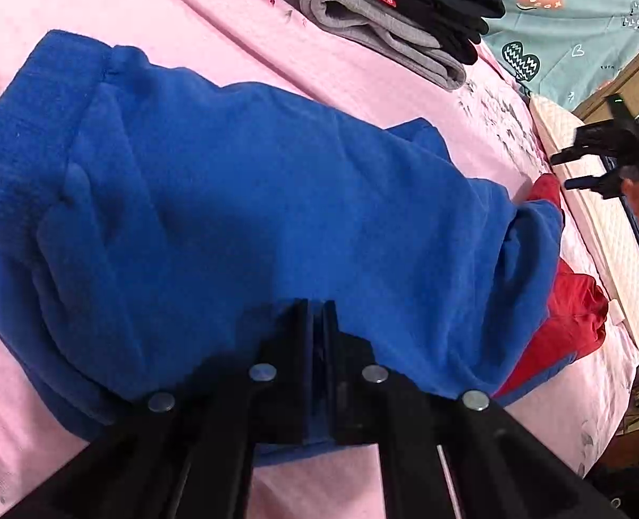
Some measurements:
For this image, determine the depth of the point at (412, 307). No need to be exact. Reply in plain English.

The distance between the camera and the point at (412, 307) comes out to 0.14 meters.

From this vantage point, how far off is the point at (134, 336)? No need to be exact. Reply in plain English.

The point at (134, 336) is at a depth of 0.08 meters.

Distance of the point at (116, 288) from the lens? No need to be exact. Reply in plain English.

The point at (116, 288) sits 0.08 meters from the camera.

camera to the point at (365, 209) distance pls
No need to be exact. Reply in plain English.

Along the camera's viewing axis, the point at (365, 209) is 0.14 meters out.

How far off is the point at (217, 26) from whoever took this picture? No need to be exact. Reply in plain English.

The distance between the camera and the point at (217, 26) comes out to 0.20 meters.

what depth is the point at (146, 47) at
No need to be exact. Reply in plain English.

Seen from the camera, the point at (146, 47) lies at a depth of 0.15 meters.

